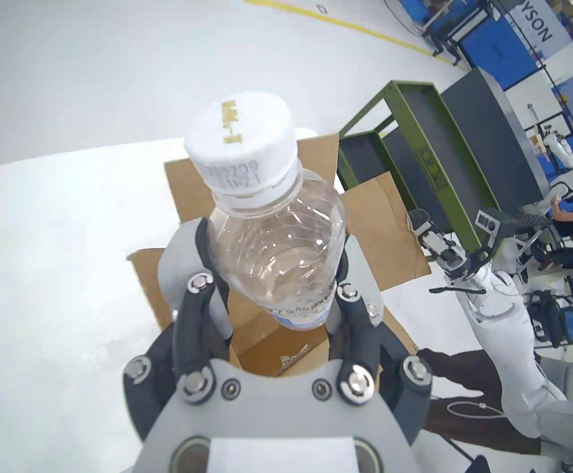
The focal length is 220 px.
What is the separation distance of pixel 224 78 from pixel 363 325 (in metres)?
1.74

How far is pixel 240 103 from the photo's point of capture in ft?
0.25

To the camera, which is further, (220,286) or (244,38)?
(244,38)

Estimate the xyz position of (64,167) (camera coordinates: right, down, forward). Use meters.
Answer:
(-0.422, -0.139, 0.393)

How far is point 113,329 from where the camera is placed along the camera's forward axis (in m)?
0.37

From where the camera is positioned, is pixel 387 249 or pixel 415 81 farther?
pixel 415 81

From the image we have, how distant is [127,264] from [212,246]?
39.9 cm

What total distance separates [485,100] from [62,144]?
201.9cm

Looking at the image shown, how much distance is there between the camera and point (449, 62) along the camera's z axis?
3768 mm

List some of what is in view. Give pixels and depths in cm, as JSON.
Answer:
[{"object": "bottle", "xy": [273, 233], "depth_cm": 9.3}]

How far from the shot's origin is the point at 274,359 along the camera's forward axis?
363 mm

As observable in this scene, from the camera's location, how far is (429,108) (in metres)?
0.88

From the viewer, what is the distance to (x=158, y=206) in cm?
45.4

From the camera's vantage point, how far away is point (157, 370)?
70 millimetres

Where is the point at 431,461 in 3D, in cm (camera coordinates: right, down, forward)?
(105.6, 154.3, 130.3)

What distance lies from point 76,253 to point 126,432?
0.33 meters

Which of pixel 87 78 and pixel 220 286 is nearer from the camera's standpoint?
pixel 220 286

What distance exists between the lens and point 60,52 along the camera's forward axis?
0.96 meters
